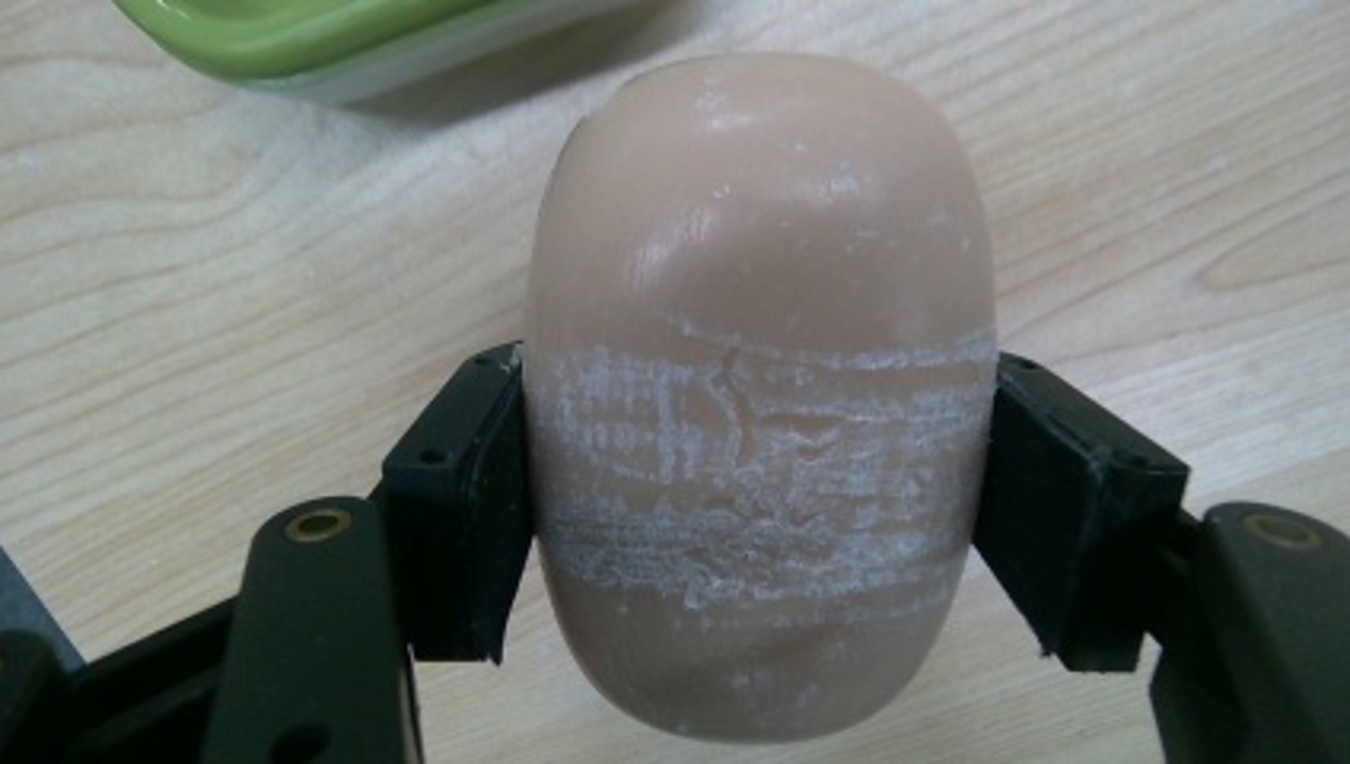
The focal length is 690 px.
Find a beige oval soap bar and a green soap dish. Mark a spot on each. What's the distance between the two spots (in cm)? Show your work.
Beige oval soap bar: pixel (762, 351), depth ≈ 7.2 cm
Green soap dish: pixel (319, 49), depth ≈ 9.9 cm
Gap in the image plane ≈ 7.5 cm
Depth gap = 9.9 - 7.2 = 2.7 cm
Straight-line distance = √(gap in the image plane² + depth gap²) = √(7.5² + 2.7²) = 8.0 cm
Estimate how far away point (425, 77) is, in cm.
13.1
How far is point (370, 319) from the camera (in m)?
0.14
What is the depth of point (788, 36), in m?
0.13
